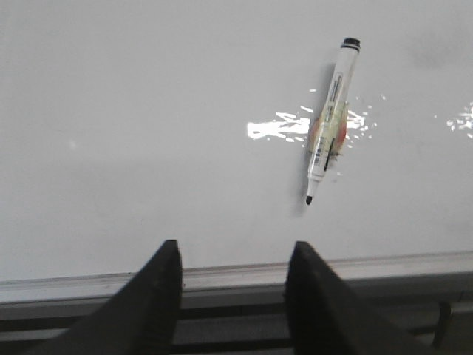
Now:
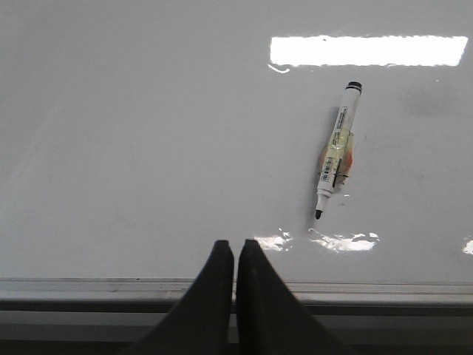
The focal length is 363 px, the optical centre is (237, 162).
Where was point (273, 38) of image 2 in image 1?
out of view
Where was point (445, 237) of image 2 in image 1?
[442, 207]
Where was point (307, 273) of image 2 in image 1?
hidden
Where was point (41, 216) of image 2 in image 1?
[16, 220]
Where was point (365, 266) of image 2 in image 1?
[357, 242]
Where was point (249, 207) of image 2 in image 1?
[235, 192]
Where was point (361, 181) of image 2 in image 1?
[356, 153]
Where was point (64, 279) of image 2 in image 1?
[55, 280]
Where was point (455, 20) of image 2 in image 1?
out of view
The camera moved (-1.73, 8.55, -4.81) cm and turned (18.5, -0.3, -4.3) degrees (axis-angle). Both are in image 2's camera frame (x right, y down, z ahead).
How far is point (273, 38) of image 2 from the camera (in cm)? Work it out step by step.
In image 1: out of view, so can't triangulate
Depth by eye ≈ 40.3 cm
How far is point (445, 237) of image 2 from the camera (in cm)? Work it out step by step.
In image 1: (442, 207)
Lens distortion: small
Without the rotation = (442, 207) rotated by (-18.5, 0.3, 4.3) degrees = (458, 354)
Parallax in y = 354 - 237 = 117 px
Pixels from centre = 354 - 162 = 192 px
Depth = (focal length * move down - pixels from centre * move ahead) / parallax = (363 * 8.55 - 192 * (-4.81)) / 117 = (3103.65 - (-923.52)) / 117 = 4027.17 / 117 = 34.4 cm
